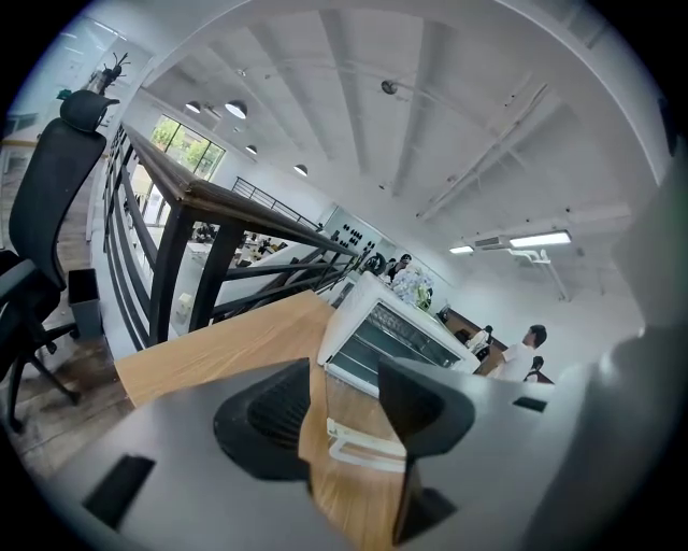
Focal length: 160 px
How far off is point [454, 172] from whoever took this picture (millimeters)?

2671 mm

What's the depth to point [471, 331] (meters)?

3.754 m

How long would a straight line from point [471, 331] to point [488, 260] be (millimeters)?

2341 mm

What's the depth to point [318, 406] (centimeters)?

32.7 cm

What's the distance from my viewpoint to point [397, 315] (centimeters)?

36.6 cm

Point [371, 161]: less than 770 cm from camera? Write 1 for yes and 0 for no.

1

